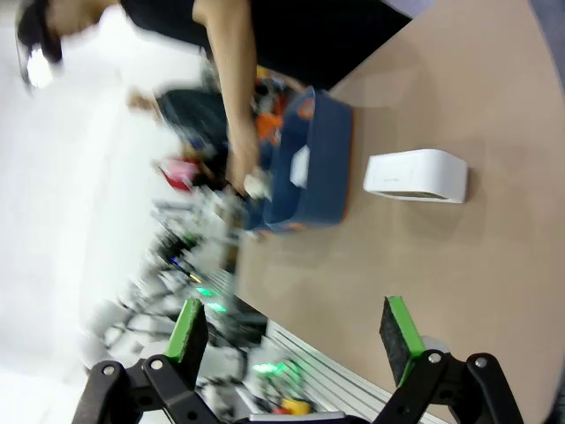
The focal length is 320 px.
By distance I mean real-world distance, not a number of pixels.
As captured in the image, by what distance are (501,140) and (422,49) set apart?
0.23m

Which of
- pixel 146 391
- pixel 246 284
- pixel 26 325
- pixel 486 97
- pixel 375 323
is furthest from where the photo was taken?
pixel 26 325

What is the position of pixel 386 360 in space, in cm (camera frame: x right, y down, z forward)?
(14.9, 20.6, 41.4)

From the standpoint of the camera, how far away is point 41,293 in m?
3.94

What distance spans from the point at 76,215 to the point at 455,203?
17.486 feet

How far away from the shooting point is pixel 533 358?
214 mm

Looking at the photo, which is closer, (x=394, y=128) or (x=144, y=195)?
(x=394, y=128)

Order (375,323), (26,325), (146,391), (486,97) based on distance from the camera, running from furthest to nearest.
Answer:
(26,325) → (375,323) → (486,97) → (146,391)

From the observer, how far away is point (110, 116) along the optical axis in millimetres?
4614

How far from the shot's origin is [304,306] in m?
0.70

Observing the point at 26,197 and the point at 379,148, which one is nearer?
the point at 379,148

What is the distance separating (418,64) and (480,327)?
1.314 ft

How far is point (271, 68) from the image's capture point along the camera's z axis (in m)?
0.78

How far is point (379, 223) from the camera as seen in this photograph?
499 mm

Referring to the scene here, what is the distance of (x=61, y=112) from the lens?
416.3 centimetres

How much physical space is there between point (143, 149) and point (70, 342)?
3.55 m

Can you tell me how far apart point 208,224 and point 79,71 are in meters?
4.22

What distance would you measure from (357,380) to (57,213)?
514.3 cm

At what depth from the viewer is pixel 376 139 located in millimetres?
540

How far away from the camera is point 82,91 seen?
4326mm

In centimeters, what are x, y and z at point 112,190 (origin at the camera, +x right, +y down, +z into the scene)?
(-289.1, -47.6, 487.5)

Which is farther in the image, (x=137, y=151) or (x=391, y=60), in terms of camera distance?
(x=137, y=151)

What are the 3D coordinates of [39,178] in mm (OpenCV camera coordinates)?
(-3884, -630, 4007)
